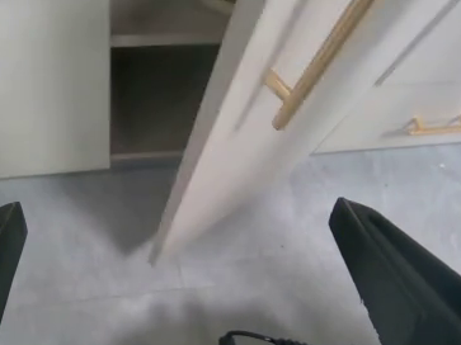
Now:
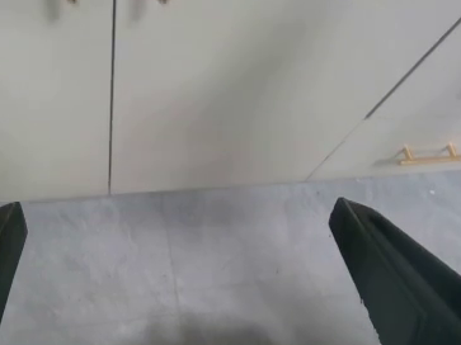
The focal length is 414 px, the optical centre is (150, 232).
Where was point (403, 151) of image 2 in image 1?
[413, 121]
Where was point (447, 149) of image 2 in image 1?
[459, 118]
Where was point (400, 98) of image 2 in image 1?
[412, 63]
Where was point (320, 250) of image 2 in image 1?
[326, 225]
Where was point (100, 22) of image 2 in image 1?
out of view
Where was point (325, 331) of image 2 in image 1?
[330, 306]
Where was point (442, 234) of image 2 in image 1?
[451, 208]
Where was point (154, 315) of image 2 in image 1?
[157, 290]
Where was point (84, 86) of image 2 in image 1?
[82, 51]
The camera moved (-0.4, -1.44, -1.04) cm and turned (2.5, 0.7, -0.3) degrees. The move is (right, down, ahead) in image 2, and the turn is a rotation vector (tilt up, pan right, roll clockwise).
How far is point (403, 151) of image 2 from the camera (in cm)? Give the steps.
Match in image 1: (413, 121)
Lens distortion: small
Corrected for the turn = (413, 121) rotated by (-2.5, -0.7, 0.3) degrees = (404, 142)
Disparity in y = 142 - 151 = -9 px, too small to triangulate
Depth: about 79.1 cm
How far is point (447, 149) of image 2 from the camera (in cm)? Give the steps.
Match in image 1: (459, 118)
Lens distortion: too large to triangulate
Depth: about 80.6 cm
